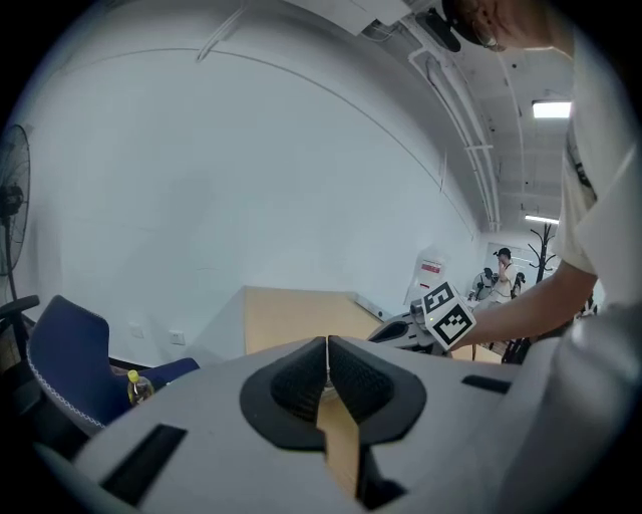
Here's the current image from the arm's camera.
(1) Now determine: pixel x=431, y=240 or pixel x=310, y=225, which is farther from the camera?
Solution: pixel x=431, y=240
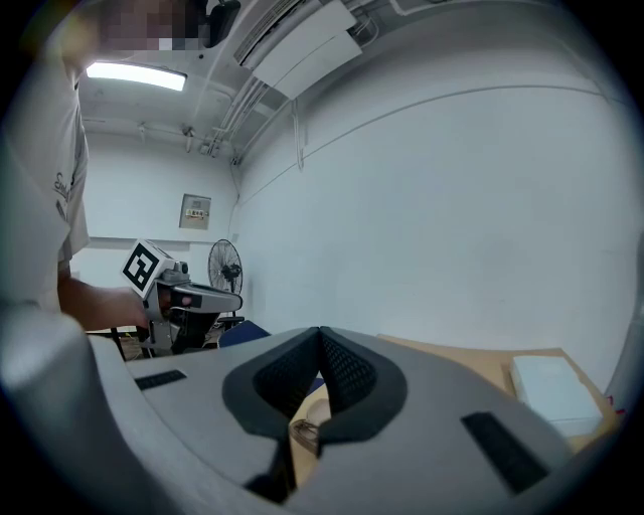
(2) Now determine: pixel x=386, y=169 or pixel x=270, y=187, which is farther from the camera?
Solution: pixel x=270, y=187
